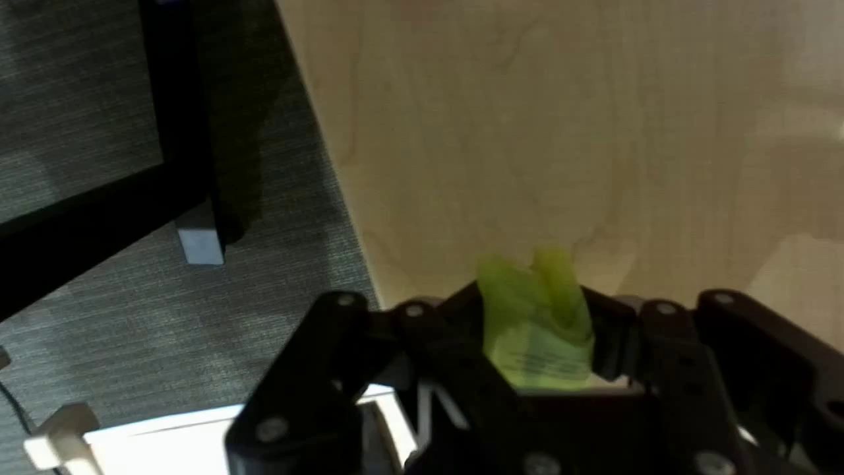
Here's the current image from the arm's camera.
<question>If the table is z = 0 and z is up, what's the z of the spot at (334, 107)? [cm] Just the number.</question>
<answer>0.0</answer>
